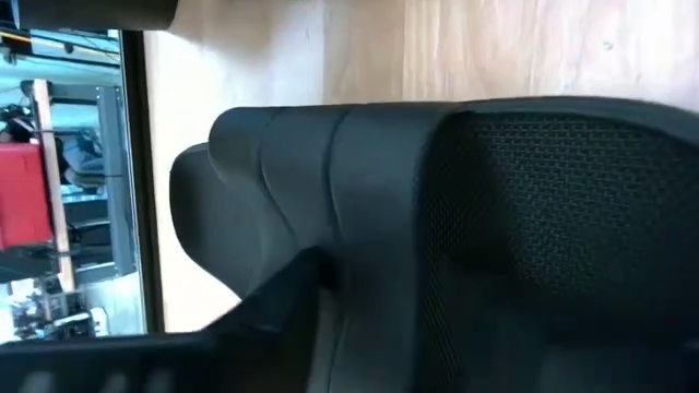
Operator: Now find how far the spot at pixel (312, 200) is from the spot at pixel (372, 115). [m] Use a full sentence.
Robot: The distance from the spot at pixel (372, 115) to the spot at pixel (312, 200) is 0.032 metres.
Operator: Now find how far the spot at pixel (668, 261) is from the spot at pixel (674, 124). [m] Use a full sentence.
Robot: The distance from the spot at pixel (674, 124) to the spot at pixel (668, 261) is 0.026 metres.
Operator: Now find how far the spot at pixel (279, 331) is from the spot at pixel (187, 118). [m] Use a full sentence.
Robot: The distance from the spot at pixel (187, 118) to the spot at pixel (279, 331) is 0.251 metres.
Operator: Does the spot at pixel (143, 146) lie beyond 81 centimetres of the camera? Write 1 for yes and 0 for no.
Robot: 0
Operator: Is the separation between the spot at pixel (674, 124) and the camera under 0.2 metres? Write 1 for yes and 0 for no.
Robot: 1
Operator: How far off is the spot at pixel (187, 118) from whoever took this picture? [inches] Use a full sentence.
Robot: Relative to the camera, the spot at pixel (187, 118) sits at a depth of 10.6 inches.
